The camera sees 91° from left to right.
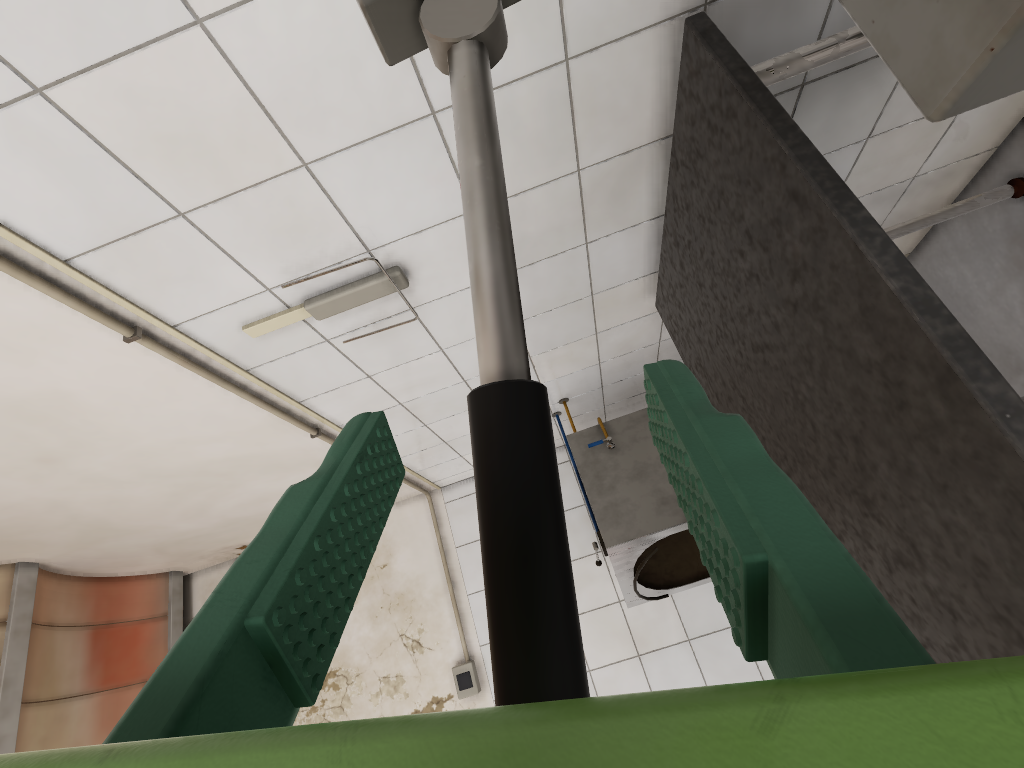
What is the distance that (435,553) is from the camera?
2.28m

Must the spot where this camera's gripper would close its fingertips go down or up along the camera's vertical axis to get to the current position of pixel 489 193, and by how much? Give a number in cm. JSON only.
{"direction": "up", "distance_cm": 9.5}

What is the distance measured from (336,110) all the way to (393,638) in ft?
7.02

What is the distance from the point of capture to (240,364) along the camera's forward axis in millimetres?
1127

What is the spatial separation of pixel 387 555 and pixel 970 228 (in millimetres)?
2396

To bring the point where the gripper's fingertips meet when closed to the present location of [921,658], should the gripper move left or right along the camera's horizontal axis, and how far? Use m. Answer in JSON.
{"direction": "right", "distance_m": 0.041}

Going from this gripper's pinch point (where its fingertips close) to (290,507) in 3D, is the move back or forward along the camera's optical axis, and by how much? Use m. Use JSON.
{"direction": "back", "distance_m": 0.043}

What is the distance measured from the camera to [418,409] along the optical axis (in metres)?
1.58

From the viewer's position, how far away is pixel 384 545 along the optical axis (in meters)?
2.34

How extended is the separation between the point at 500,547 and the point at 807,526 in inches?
4.92

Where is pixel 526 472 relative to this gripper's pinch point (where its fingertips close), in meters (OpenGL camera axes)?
(0.004, -0.025, -0.040)

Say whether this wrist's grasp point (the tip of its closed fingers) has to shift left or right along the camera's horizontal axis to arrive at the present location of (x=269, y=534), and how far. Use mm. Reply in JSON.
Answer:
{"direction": "left", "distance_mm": 49}

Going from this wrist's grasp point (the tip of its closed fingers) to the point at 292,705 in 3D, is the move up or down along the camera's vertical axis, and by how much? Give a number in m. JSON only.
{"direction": "down", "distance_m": 0.047}

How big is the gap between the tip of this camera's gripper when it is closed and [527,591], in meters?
0.07

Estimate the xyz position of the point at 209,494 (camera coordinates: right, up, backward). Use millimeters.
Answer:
(-1034, -378, -1708)

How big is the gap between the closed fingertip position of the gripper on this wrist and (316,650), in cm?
7.8

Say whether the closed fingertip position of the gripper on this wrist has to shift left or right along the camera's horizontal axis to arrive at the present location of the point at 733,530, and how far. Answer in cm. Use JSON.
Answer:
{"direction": "right", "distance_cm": 3.1}

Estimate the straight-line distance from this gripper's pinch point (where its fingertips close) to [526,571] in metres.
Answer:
0.07

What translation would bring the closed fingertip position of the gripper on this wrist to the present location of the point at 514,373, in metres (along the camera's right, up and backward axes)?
(-0.001, 0.012, -0.057)

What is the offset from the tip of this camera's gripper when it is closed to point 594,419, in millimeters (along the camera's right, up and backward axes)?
(351, -144, -1992)
